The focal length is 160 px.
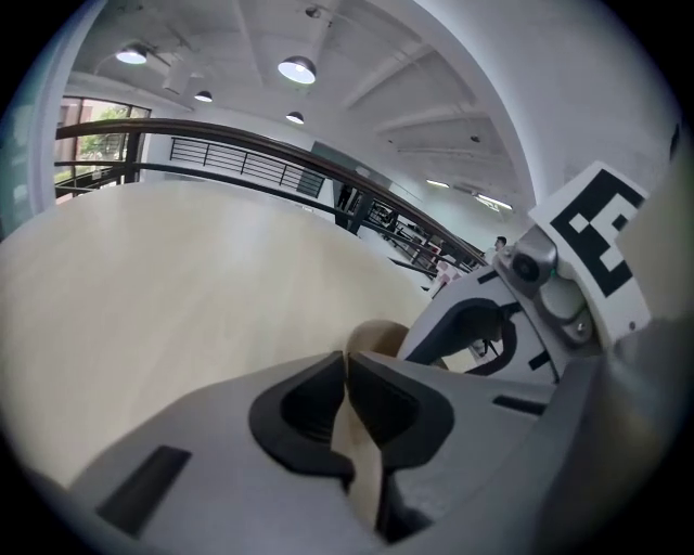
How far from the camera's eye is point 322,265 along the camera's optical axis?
324mm

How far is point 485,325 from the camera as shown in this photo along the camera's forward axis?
4.48 inches

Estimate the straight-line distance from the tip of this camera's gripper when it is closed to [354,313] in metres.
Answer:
0.137

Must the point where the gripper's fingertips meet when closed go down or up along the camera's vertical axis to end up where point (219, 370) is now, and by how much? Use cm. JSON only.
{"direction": "down", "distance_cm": 2.6}

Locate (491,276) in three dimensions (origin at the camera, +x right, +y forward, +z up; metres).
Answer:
(0.108, 0.099, -0.001)

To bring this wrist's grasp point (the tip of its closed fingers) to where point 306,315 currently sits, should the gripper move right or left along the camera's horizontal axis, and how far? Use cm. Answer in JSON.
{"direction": "left", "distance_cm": 6.0}

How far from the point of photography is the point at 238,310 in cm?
15.9

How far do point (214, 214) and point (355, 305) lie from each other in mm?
350

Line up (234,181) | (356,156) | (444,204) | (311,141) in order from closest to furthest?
(234,181) < (311,141) < (356,156) < (444,204)

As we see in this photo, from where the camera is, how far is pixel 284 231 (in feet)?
1.209

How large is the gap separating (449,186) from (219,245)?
7.409 m

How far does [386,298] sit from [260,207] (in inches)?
16.81

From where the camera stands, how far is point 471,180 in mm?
4370

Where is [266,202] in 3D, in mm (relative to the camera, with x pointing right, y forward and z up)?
(-268, 486, 244)

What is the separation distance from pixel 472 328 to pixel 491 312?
0.032m

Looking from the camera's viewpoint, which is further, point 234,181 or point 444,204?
point 444,204

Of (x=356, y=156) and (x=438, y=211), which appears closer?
(x=356, y=156)

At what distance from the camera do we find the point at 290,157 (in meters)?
0.614

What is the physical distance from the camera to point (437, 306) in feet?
0.400

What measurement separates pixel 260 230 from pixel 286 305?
0.210 metres

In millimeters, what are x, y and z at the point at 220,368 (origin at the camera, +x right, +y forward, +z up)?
(-106, 107, -78)

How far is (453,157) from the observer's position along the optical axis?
382.4 cm

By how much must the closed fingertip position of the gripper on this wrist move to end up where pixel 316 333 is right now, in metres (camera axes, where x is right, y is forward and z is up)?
(-0.045, 0.077, -0.015)

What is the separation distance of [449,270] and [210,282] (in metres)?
1.464

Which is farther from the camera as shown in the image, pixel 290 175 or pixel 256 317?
pixel 290 175

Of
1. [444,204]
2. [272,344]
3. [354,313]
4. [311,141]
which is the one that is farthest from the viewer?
[444,204]

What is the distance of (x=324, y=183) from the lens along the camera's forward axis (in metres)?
4.751
